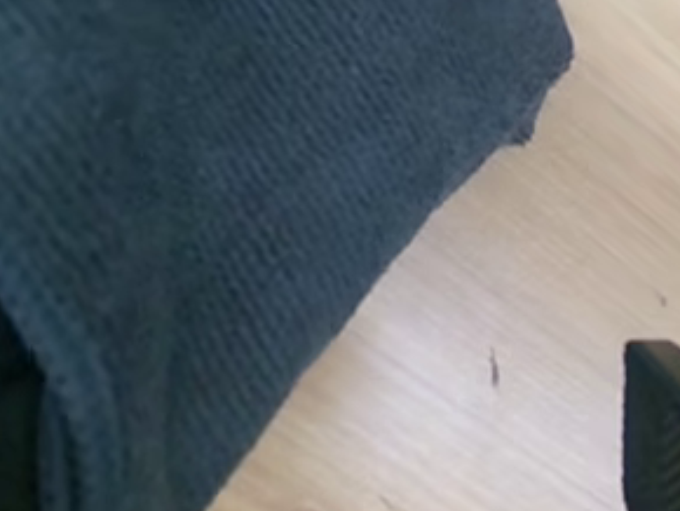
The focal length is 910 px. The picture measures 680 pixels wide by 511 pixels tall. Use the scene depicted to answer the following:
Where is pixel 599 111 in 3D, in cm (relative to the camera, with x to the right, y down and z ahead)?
(6.1, -3.4, 20.9)

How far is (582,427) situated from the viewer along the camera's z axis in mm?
205

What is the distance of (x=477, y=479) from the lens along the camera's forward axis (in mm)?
199

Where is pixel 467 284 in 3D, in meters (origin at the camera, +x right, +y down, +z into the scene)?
(0.028, 0.006, 0.200)

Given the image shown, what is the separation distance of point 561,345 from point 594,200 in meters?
0.034

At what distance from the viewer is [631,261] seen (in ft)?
0.687

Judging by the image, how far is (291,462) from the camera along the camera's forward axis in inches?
7.48

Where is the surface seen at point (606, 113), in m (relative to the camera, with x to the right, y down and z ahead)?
(0.063, -0.034, 0.209)

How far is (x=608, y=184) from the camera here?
0.208 meters

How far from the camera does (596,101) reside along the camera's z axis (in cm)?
20.9

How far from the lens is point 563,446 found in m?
0.204

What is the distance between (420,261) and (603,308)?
46 millimetres

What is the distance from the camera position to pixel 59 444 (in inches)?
4.53

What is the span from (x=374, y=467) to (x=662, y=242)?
85 mm

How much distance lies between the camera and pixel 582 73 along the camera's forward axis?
20.8 centimetres
